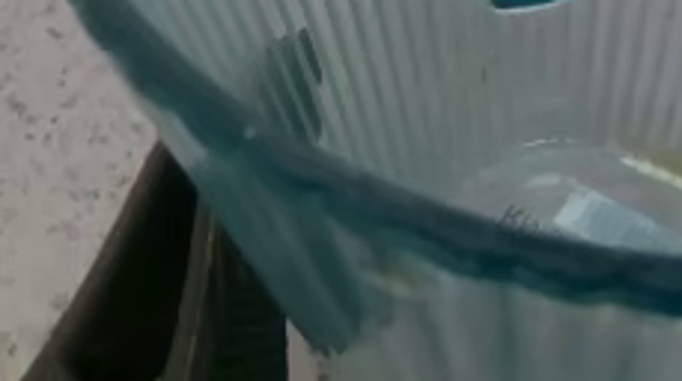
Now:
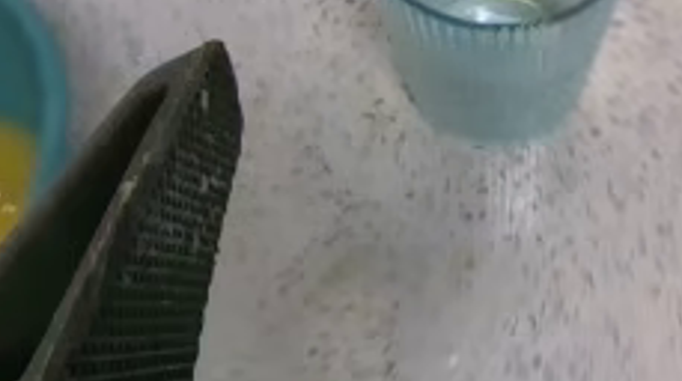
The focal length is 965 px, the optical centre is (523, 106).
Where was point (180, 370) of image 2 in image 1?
on the gripper
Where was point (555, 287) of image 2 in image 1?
out of view
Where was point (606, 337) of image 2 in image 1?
out of view
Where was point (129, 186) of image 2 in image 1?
on the gripper
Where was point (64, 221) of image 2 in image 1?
on the gripper
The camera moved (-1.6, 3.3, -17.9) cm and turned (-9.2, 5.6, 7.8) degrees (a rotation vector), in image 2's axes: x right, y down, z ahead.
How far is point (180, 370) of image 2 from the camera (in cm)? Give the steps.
In image 1: it moves with the camera, so can't triangulate
Depth ~ 9.7 cm
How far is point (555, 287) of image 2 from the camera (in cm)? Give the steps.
In image 1: out of view, so can't triangulate
Depth ~ 34.9 cm
